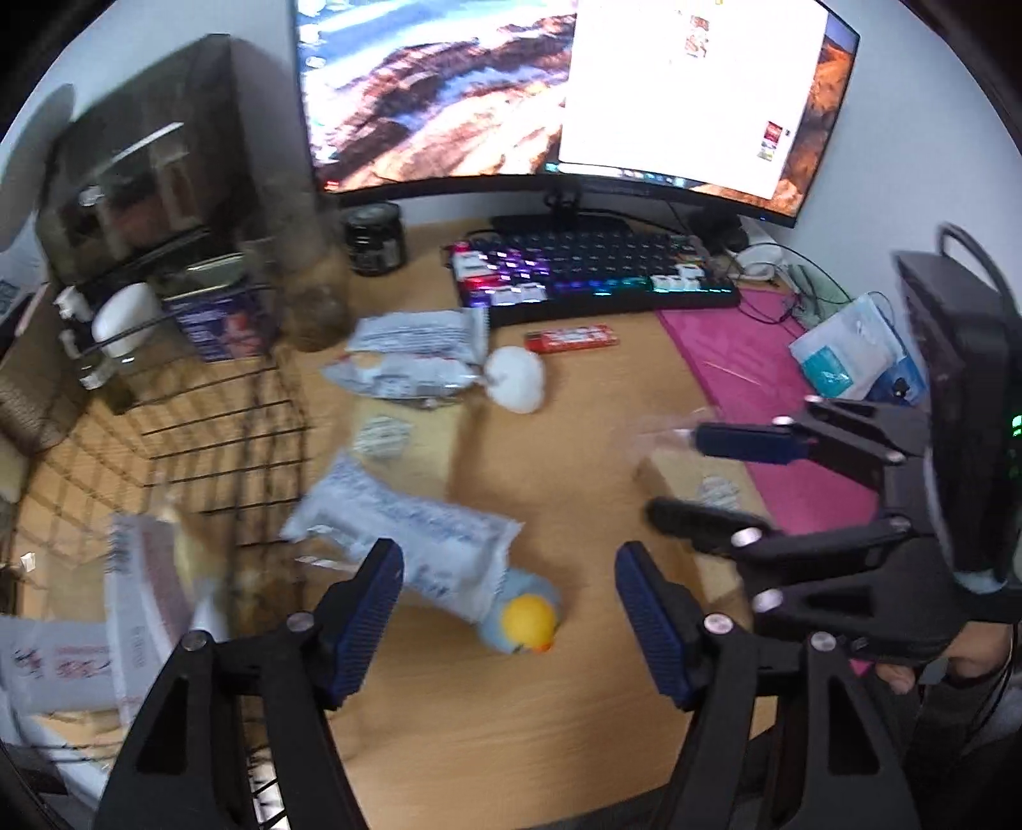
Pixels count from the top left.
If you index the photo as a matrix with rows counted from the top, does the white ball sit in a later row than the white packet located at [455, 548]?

no

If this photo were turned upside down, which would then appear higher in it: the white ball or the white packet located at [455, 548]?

the white packet

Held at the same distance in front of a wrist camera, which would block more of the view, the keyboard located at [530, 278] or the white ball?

the keyboard

